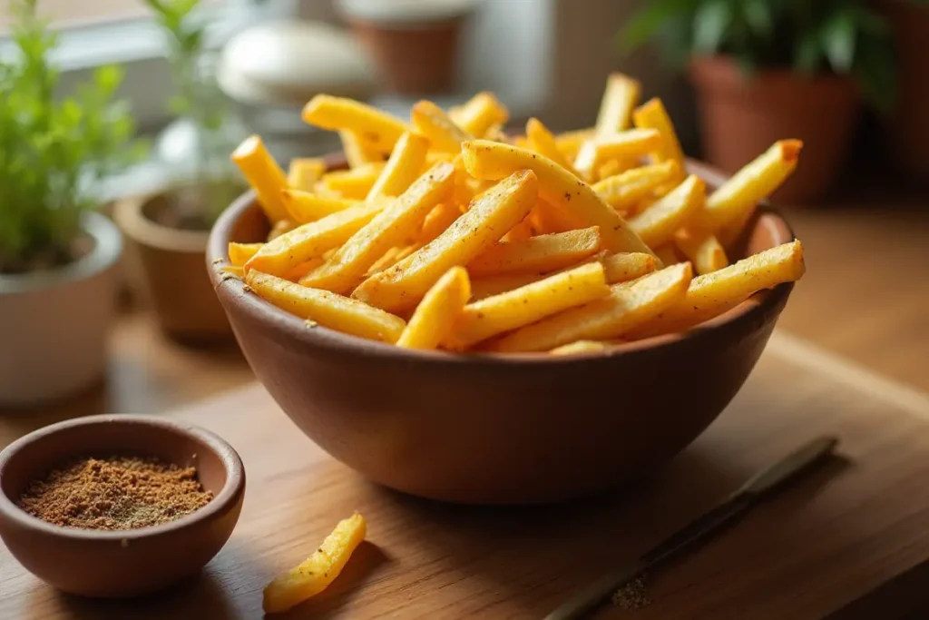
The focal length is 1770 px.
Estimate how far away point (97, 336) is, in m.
0.858
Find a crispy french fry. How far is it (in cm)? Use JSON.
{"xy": [604, 313], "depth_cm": 63.1}
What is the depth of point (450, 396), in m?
0.626
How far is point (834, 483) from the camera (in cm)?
73.7
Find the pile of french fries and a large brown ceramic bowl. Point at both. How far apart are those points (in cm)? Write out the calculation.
Pile of french fries: at (505, 227), depth ≈ 64.2 cm
Large brown ceramic bowl: at (496, 396), depth ≈ 62.5 cm
Gap across the image ≈ 6.1 cm
Depth gap = 64.2 - 62.5 = 1.7 cm
Distance = √(gap across the image² + depth gap²) = √(6.1² + 1.7²) = 6.3 cm
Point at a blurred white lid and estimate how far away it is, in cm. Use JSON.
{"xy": [294, 65], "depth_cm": 96.0}
